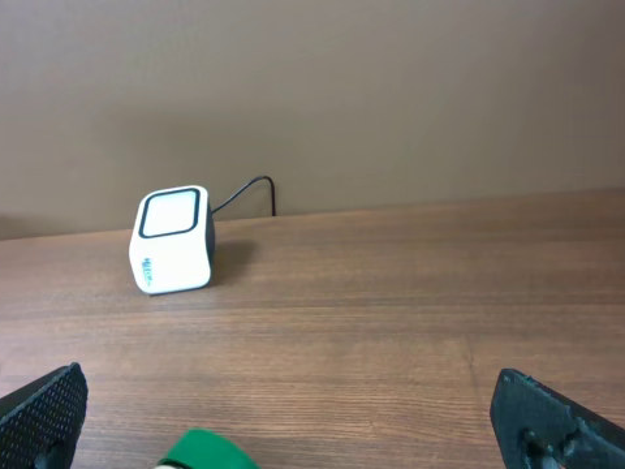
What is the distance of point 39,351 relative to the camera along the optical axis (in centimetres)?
41.7

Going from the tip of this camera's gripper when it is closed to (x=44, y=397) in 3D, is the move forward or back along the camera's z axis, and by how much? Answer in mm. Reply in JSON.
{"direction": "back", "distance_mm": 18}

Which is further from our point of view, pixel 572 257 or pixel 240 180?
pixel 240 180

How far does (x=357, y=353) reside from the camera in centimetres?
36.5

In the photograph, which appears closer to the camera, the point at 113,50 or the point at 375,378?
the point at 375,378

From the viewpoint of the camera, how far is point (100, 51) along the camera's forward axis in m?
0.548

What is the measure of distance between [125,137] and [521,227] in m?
0.551

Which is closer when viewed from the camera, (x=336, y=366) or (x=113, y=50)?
(x=336, y=366)

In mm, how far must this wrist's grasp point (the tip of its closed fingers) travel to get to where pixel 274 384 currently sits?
265

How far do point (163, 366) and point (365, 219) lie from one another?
33.7cm

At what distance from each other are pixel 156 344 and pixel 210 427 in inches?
5.01

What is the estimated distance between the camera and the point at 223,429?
30.9 cm

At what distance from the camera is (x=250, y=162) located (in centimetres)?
60.9

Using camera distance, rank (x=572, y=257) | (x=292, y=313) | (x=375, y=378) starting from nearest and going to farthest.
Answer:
(x=375, y=378)
(x=292, y=313)
(x=572, y=257)

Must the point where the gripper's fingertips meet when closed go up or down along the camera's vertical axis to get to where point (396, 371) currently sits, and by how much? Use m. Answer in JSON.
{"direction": "down", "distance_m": 0.075}

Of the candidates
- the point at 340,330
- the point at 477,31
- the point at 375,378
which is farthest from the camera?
the point at 477,31

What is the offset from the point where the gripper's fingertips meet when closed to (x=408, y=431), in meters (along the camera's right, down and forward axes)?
(0.071, 0.101, 0.198)

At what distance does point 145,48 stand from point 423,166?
0.407 metres

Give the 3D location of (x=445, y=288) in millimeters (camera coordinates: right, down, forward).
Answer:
(134, 54, 433)

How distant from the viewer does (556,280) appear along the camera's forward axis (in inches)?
16.65

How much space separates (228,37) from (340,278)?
1.095 feet

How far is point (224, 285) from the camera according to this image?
488 millimetres

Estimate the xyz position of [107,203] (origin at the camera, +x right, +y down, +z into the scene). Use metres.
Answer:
(-0.332, -0.049, 0.664)

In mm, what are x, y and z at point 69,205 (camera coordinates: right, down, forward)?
(-400, -48, 671)

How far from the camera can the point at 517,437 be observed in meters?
0.087

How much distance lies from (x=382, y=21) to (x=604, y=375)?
1.396 feet

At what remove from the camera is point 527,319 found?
0.378 metres
